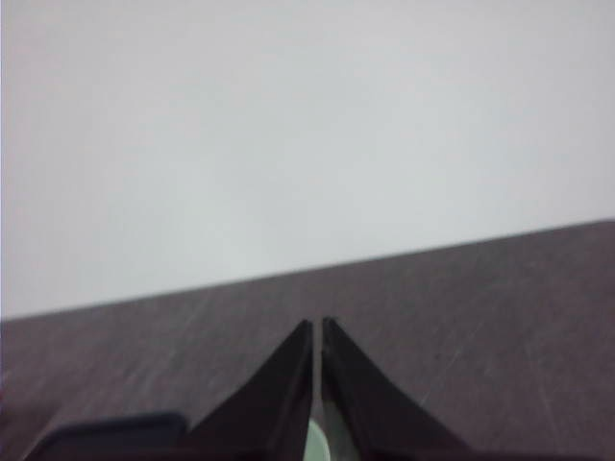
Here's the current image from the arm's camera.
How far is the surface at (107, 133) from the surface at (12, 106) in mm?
~152mm
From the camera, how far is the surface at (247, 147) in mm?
~694mm
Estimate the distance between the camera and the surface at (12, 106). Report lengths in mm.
~683mm
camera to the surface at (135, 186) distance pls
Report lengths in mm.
~723mm
